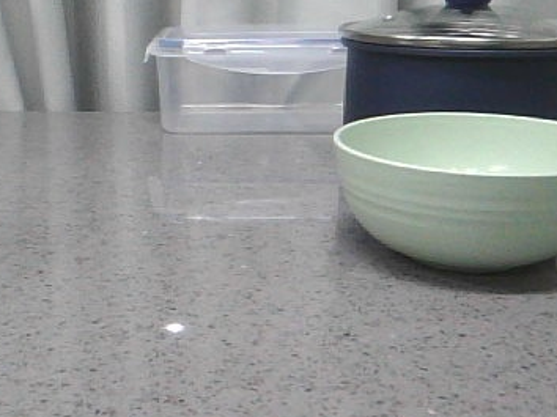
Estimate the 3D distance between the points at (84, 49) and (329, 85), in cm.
27.2
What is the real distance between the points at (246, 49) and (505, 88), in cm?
22.6
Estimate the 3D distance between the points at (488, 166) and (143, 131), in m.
0.437
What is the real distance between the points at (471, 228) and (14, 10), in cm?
62.2
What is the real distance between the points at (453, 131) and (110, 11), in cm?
43.5
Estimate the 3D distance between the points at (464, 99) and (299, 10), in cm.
33.2
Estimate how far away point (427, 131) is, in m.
0.430
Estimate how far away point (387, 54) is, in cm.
48.8
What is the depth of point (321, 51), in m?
0.619
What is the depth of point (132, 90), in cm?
76.7
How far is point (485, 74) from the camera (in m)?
0.468
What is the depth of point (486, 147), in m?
0.428
